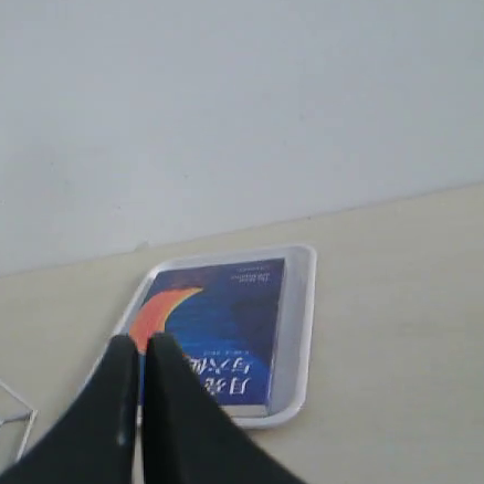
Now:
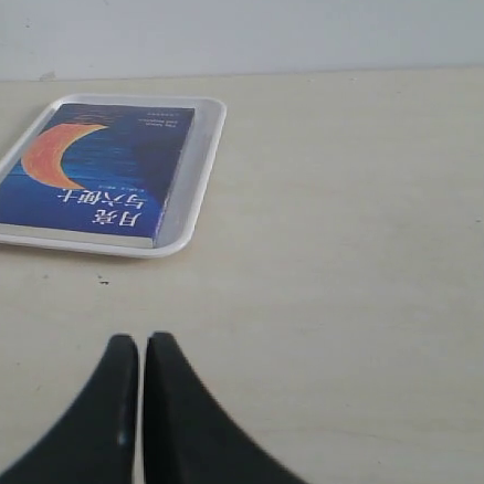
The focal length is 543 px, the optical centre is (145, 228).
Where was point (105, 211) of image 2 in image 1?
[213, 380]
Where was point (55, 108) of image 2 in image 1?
[152, 278]
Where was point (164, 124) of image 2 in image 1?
[256, 278]
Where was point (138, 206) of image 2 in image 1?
[245, 370]
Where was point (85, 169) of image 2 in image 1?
[188, 336]
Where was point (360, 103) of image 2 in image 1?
[455, 225]
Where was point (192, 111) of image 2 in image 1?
[282, 260]
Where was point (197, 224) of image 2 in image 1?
[309, 382]
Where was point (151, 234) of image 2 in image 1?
[264, 400]
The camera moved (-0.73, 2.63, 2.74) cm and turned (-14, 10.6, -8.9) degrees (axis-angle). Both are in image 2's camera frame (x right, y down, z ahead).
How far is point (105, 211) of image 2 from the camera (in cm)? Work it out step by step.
In image 1: (213, 380)
Lens distortion: small
Without the rotation = (213, 380) rotated by (14, -10.6, 8.9) degrees = (98, 244)
Disparity in y = 244 - 211 = 33 px
Pixels from centre = 244 - 228 = 16 px
Depth = (focal length * move down - pixels from centre * move ahead) / disparity = (543 * 2.63 - 16 * 2.74) / 33 = (1428.09 - 43.84) / 33 = 1384.25 / 33 = 41.9 cm
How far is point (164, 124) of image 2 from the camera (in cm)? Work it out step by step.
In image 1: (256, 278)
Lens distortion: small
Without the rotation = (256, 278) rotated by (14, -10.6, 8.9) degrees = (156, 154)
Disparity in y = 154 - 124 = 30 px
Pixels from centre = 154 - 228 = -74 px
Depth = (focal length * move down - pixels from centre * move ahead) / disparity = (543 * 2.63 - (-74) * 2.74) / 30 = (1428.09 - (-202.76)) / 30 = 1630.85 / 30 = 54.4 cm
